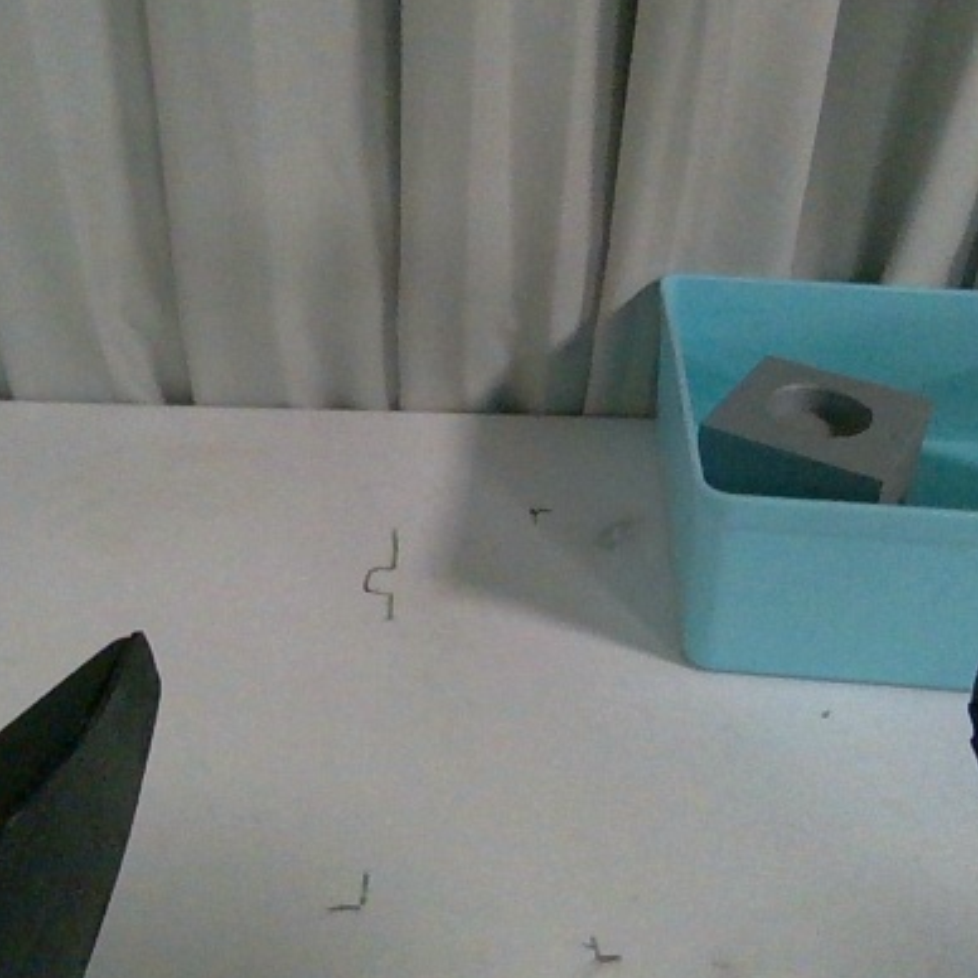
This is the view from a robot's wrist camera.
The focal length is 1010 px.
> can u tell if the blue box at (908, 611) is left or right of gripper
(1) right
(2) left
(1) right
> The gripper tips — how far from the round-recess cube?
(1) 7.8 inches
(2) 16.9 inches
(2) 16.9 inches
> how much further forward from the jaw tips to the blue box
(1) 14.4 inches
(2) 10.1 inches
(2) 10.1 inches
